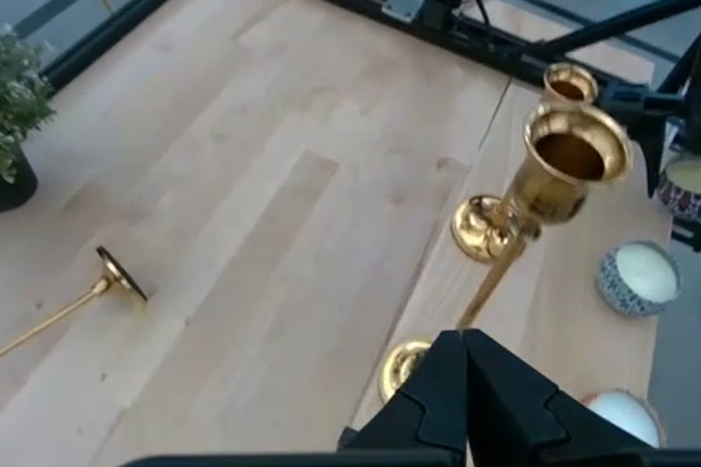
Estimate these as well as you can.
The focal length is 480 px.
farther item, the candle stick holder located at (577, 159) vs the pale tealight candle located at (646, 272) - the pale tealight candle
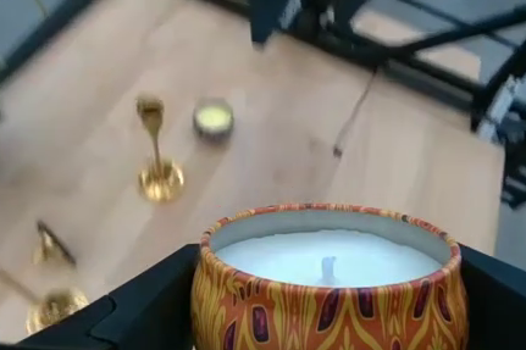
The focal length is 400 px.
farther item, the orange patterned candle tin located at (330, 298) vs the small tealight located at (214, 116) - the small tealight
